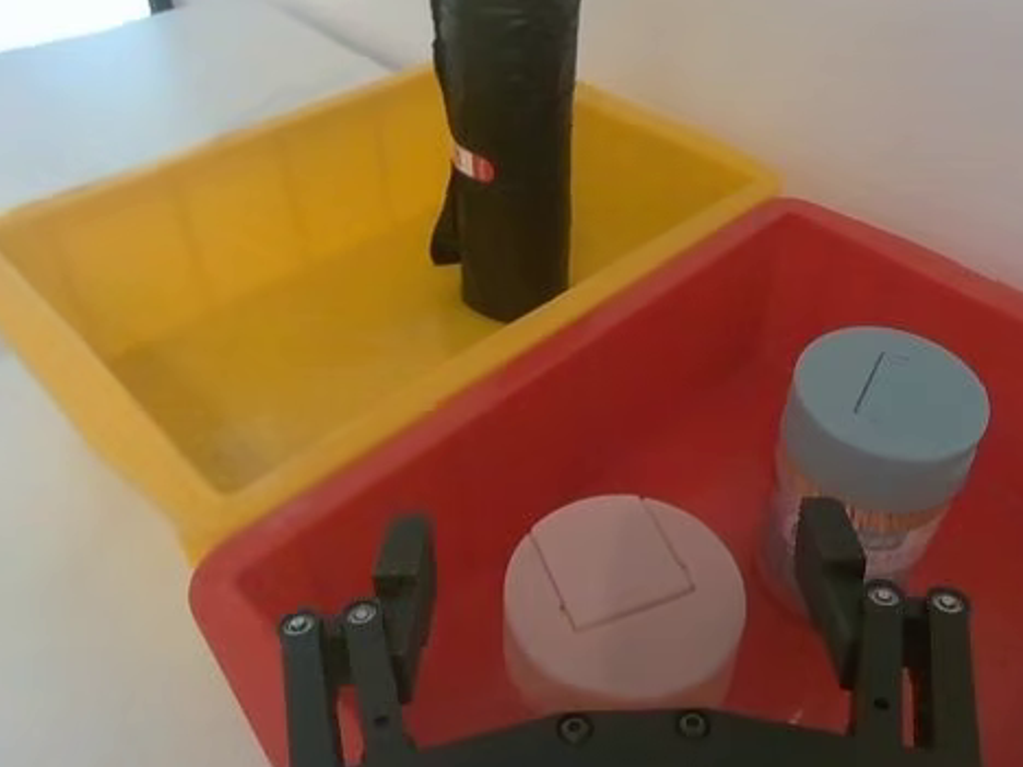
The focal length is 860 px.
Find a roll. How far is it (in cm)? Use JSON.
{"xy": [508, 88], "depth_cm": 28.7}
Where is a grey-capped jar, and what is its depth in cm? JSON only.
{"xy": [882, 438], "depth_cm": 20.4}
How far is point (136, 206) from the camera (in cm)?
31.8
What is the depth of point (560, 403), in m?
0.256
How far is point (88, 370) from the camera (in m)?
0.240
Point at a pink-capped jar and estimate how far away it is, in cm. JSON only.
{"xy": [621, 602], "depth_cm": 17.0}
